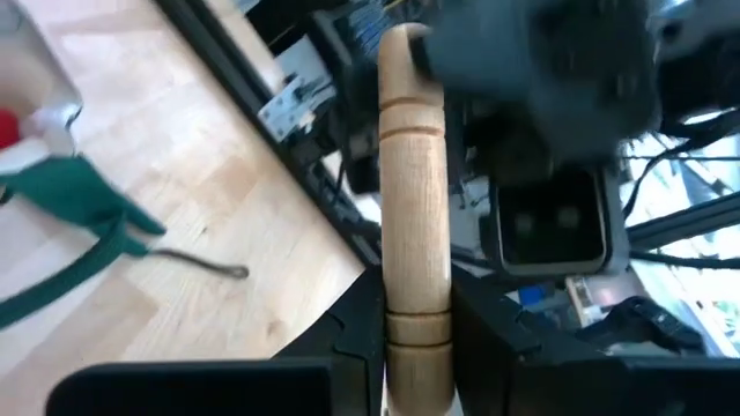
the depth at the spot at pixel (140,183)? roughly 345 mm
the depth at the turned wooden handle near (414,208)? roughly 88 mm
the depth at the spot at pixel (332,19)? roughly 768 mm
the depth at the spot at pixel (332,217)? roughly 590 mm
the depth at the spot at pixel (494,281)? roughly 631 mm
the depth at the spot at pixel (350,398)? roughly 45 mm
